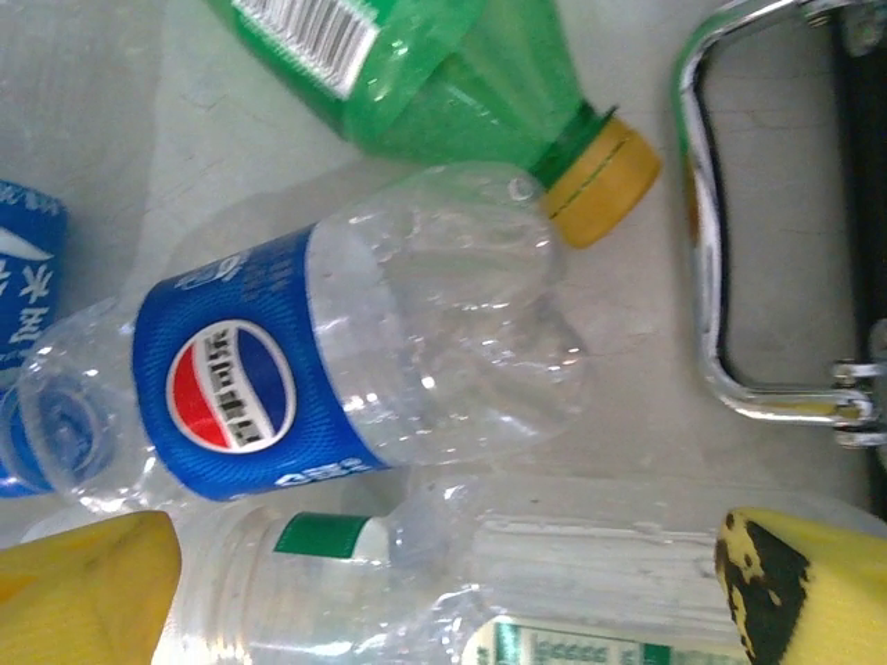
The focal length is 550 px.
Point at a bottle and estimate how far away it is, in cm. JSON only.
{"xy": [390, 335], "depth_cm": 9.4}
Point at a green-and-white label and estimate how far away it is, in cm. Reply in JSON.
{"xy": [509, 640], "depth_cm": 13.2}
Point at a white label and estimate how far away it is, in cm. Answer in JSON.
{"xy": [327, 35], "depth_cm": 10.7}
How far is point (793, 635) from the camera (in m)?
0.074
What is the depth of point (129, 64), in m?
0.163
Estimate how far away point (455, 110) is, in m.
0.117
